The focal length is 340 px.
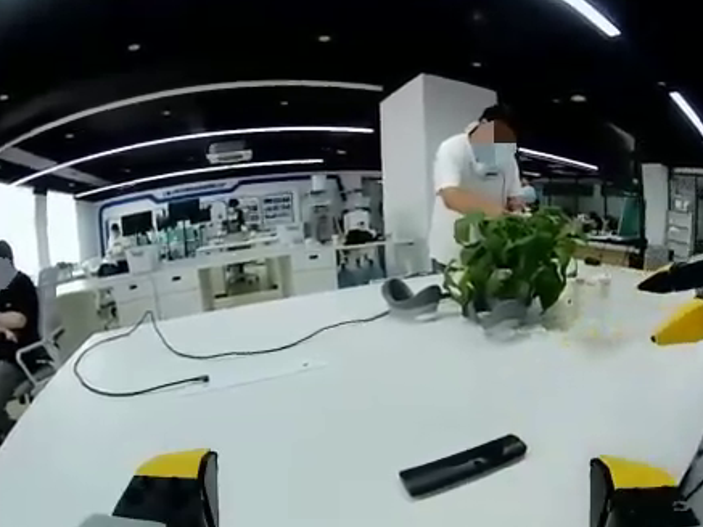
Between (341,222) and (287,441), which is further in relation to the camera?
(341,222)

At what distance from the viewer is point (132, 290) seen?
2.28 m

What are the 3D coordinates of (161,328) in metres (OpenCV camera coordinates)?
(-0.609, 0.187, 0.942)

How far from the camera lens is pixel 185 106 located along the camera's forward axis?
3.46 m

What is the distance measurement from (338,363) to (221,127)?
15.694 feet

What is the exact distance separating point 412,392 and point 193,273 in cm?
239.6

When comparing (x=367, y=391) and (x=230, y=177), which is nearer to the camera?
(x=367, y=391)

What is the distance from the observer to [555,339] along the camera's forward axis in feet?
2.01

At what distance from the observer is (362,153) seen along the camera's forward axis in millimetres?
6181

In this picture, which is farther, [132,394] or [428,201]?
[428,201]

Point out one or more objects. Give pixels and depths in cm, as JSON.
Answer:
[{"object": "white table", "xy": [327, 407], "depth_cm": 48.0}, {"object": "black remote", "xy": [464, 466], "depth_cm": 30.1}]

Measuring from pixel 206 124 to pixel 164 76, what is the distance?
1.57 metres

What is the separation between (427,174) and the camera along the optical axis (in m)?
3.22

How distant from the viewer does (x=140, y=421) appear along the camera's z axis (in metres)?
0.44

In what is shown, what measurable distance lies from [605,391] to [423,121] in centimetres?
323.4

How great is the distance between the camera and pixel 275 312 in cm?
102.0

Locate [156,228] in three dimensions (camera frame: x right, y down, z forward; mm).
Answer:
(-3161, -607, 4826)

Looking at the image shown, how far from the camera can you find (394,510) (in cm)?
26.8
